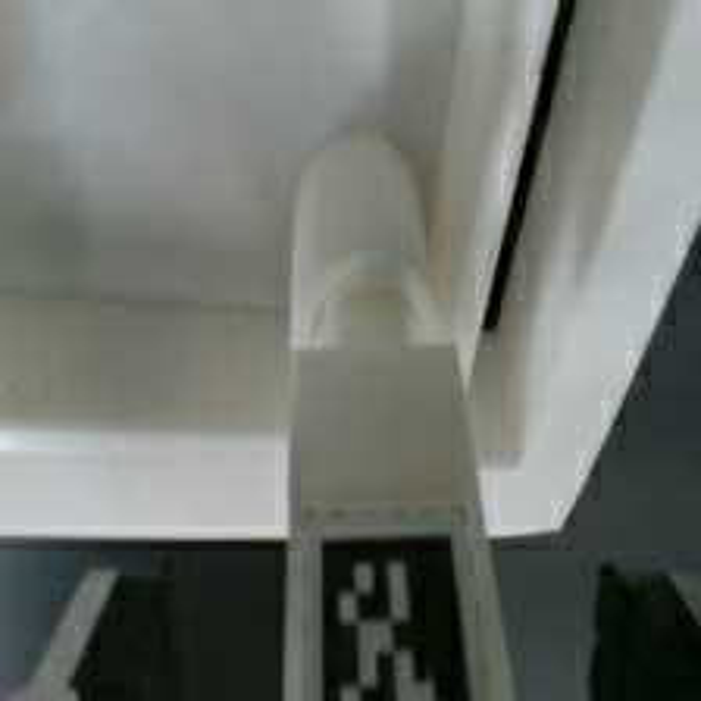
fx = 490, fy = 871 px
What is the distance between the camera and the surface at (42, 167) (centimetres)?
around 12.1 cm
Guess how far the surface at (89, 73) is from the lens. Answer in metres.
around 0.112 m
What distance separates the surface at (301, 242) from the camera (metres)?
around 0.115 m
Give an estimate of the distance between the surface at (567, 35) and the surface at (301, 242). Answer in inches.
around 2.6 in
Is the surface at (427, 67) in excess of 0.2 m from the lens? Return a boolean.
false
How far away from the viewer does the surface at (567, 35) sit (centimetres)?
around 11.5 cm
